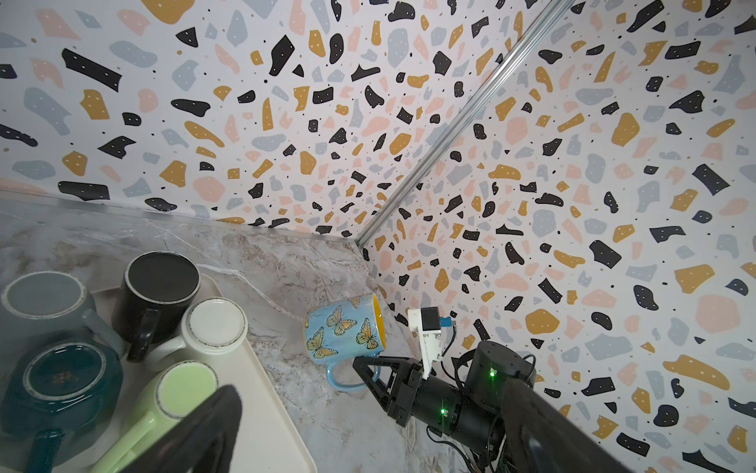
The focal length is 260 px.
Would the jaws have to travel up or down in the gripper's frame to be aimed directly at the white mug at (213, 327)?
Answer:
To aim directly at the white mug at (213, 327), the end effector must shift, in its own frame, down.
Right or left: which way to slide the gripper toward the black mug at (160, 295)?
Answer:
From what I can see, left.
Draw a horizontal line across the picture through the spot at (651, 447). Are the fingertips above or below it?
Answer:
In the picture, the fingertips are above the spot at (651, 447).
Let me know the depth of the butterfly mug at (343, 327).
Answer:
About 38.3 centimeters.
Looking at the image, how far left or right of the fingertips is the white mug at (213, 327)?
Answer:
That's 21.0 centimeters left.
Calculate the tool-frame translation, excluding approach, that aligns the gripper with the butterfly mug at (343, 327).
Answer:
The alignment correction needed for the butterfly mug at (343, 327) in gripper coordinates is 4.3 centimeters left and 18.3 centimeters down.
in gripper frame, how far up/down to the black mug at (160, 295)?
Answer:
For the arm to point straight at the black mug at (160, 295), its up/down shift in the gripper's frame is 10.3 centimeters down.
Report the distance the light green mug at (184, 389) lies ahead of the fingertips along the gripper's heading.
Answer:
That'd be 11.8 centimeters.
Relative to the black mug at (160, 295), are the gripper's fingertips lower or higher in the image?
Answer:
The gripper's fingertips are lower in the image.
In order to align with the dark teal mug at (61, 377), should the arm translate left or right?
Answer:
Going by the photo, left.
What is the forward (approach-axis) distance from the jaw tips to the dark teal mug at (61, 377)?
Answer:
About 8.7 centimeters, forward only.
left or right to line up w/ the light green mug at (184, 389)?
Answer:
Hmm, left.
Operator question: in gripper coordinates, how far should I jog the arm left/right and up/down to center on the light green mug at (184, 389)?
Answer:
It's 19.4 centimeters left and 15.7 centimeters down in the gripper's frame.
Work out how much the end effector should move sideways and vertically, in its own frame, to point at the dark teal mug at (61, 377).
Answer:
In the gripper's own frame, pointing the fingers straight at the dark teal mug at (61, 377) calls for a shift of 25.8 centimeters left and 10.0 centimeters down.
